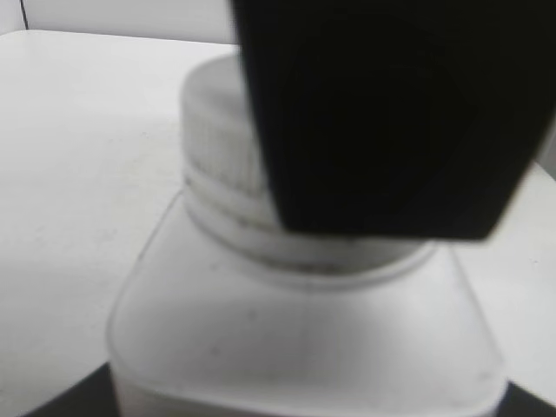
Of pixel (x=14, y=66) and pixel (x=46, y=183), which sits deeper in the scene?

pixel (x=14, y=66)

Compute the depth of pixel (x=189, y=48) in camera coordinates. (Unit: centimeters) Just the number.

59

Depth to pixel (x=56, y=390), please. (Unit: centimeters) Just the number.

15

